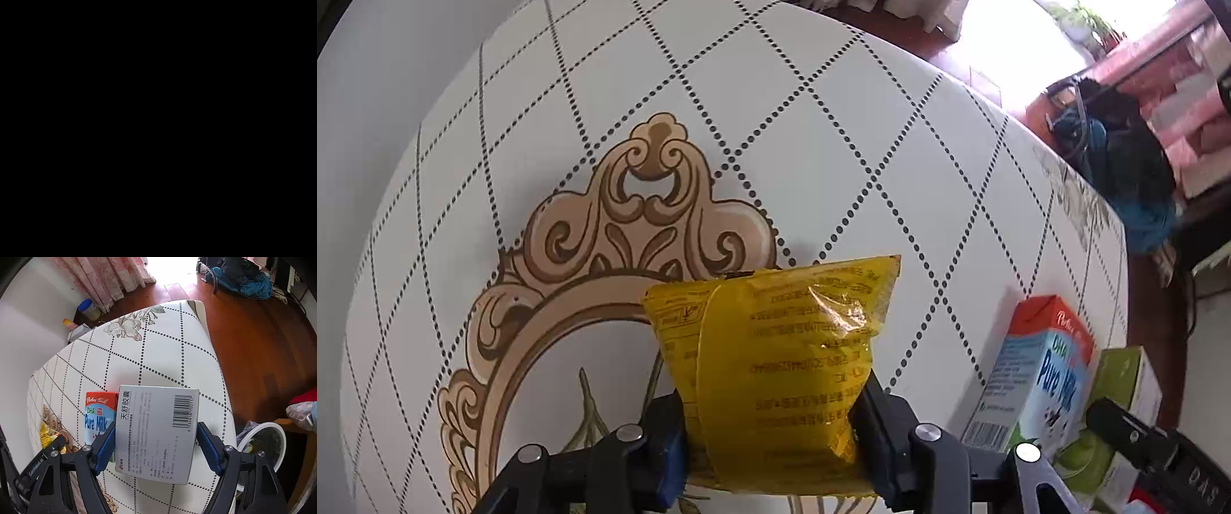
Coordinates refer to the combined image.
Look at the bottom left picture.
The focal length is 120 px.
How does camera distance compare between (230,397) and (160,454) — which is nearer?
(160,454)

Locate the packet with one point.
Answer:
[47,433]

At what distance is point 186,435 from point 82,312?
104.5 cm

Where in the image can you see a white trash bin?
(263, 425)

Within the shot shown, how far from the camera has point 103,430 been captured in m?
0.128

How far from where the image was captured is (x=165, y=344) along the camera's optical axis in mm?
161

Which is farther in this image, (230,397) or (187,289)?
(187,289)

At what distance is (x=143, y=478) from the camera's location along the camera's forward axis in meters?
0.086

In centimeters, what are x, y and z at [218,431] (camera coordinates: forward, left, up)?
(13.1, -7.4, -5.0)

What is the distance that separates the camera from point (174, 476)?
0.081 metres

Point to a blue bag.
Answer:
(247, 283)

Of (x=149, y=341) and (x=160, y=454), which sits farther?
(x=149, y=341)

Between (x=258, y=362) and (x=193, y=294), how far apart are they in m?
0.631

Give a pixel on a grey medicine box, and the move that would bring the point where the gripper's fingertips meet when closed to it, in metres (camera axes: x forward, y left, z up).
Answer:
(151, 445), offset (-0.041, 0.006, -0.006)

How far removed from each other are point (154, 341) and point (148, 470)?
0.158 m

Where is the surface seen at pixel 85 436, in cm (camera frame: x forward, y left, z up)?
(13.0, 9.3, -5.8)

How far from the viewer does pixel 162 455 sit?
8.6 cm

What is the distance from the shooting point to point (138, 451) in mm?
90

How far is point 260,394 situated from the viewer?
0.483 meters

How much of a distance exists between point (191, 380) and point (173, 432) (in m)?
0.081

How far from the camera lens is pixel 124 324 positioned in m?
0.182
